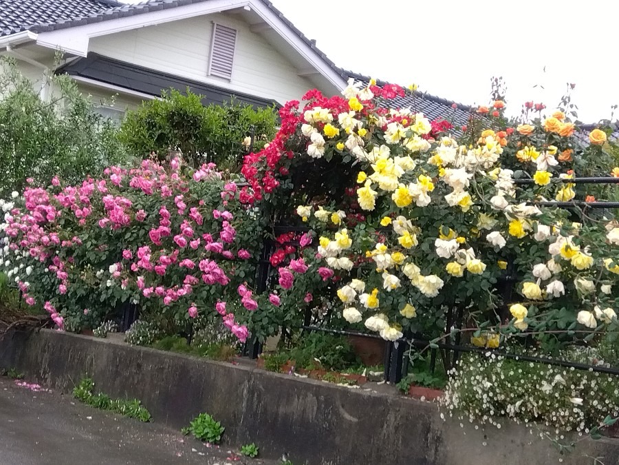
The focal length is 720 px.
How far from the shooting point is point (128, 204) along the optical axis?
20.0 ft

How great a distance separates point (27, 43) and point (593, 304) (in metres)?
10.1

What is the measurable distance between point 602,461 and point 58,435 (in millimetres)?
3616

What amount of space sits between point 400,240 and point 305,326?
1.45 meters

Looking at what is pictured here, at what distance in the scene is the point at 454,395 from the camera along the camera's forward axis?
12.7 feet

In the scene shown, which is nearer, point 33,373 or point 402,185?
point 402,185

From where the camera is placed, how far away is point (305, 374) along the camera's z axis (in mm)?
4836

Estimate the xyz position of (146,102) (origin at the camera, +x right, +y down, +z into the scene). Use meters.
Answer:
(-2.36, -1.88, 10.38)

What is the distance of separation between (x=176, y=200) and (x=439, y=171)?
99.2 inches

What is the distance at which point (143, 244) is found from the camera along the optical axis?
238 inches

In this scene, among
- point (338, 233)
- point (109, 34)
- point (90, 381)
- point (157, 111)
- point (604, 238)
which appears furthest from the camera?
point (109, 34)

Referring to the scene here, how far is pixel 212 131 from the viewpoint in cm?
955

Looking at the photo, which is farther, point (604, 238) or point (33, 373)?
point (33, 373)

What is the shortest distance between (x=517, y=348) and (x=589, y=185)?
3.86 ft

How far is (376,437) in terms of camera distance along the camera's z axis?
4.19 meters

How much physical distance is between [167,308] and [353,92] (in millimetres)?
2355

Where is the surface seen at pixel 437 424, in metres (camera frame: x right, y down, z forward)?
(0.70, 1.05, 3.95)

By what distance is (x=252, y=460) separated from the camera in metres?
4.72

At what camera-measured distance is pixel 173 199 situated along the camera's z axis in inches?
232

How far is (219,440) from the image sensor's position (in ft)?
16.5

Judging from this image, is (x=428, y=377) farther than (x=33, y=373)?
No

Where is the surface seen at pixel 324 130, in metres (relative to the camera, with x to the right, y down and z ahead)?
(0.10, -0.63, 4.44)

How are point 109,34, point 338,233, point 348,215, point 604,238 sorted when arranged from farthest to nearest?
point 109,34, point 348,215, point 338,233, point 604,238
